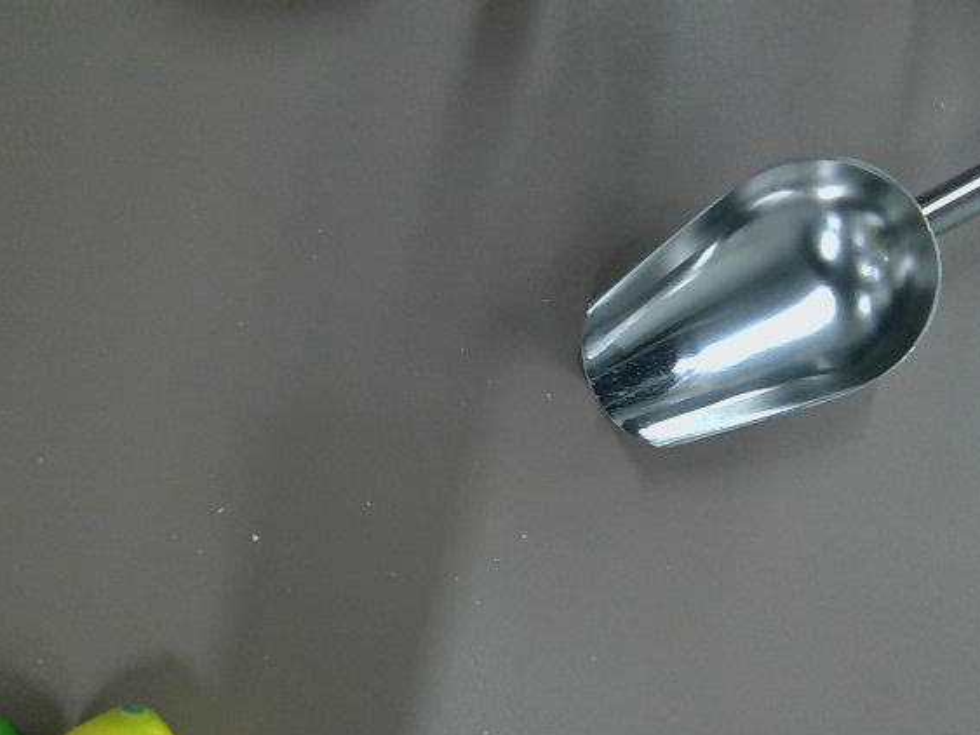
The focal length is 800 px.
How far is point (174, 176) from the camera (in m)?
0.362
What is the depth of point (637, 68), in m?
0.369
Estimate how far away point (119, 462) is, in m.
0.356
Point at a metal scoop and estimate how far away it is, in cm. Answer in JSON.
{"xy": [792, 295], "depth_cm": 34.5}
